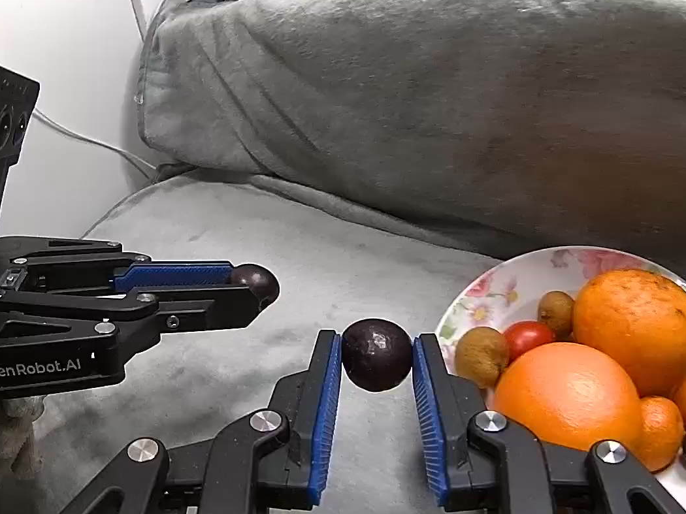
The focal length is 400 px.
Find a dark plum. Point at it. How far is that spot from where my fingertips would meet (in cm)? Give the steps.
Where the fingertips would meet: at (375, 353), depth ~ 12.9 cm
Dark plum: at (374, 347), depth ~ 11.6 cm
Forward = object depth - fingertip depth = 11.6 - 12.9 = -1.3 cm
Right of the fingertips ~ 0.0 cm
Down from the fingertips ~ -0.5 cm
Distance = sqrt(forward**2 + right**2 + down**2) = sqrt((-1.3)**2 + 0.0**2 + (-0.5)**2) = 1.4 cm
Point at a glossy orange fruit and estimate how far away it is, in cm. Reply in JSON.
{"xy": [570, 394], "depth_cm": 12.4}
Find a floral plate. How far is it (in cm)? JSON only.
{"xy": [501, 297], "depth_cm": 22.1}
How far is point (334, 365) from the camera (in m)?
0.103
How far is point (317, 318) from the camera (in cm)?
26.0
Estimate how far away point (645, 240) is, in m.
0.204
